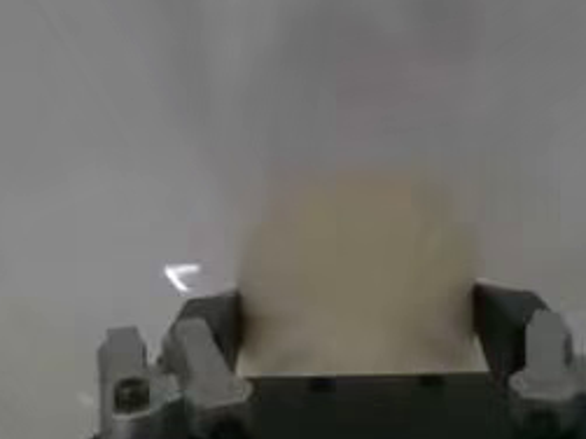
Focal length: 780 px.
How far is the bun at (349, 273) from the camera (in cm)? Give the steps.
True span ≈ 7.0 cm
Opposite edges: (241, 273), (475, 273)
Span in pixels = 475 - 241 = 234 px
Distance from the camera = focal length × true span / span in pixels = 780 × 7.0 / 234 = 23.3 cm
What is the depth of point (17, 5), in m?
0.245
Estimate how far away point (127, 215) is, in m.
0.251
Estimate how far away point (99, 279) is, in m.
0.251
